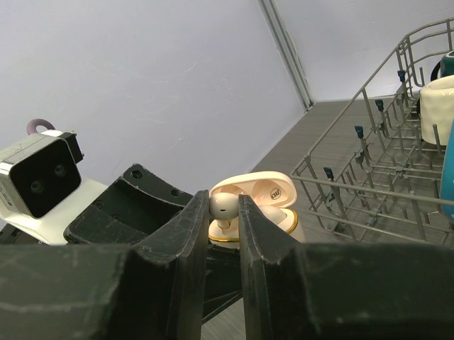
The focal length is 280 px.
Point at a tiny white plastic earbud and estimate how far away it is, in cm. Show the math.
Location: (272, 212)
Edge pixels: (262, 205), (282, 219)
Apparent size = √((282 − 262)² + (219 − 205)²) = 24 px
True size ≈ 1.4 cm
Distance from the camera = focal length × true size / apparent size = 280 × 1.4 / 24 = 16.3 cm
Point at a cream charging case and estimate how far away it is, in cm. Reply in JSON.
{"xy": [270, 188], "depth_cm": 15.9}
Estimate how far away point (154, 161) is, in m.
0.66
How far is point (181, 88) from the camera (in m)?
0.67
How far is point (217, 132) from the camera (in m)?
0.75
